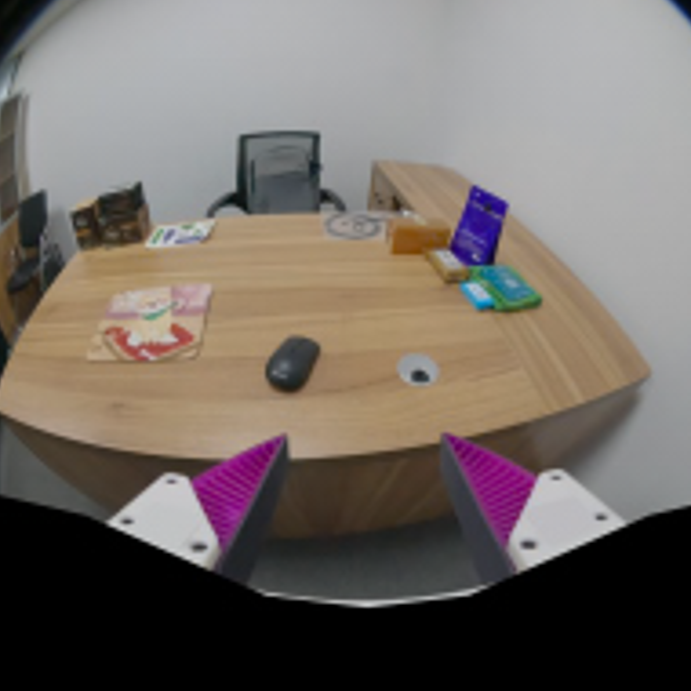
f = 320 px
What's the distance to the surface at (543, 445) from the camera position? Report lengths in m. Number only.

0.589

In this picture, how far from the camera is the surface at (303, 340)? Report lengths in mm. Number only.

511

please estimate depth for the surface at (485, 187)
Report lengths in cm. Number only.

127.5

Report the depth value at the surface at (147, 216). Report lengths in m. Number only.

0.761

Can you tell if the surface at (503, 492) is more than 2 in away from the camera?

Yes

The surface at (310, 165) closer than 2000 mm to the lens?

Yes

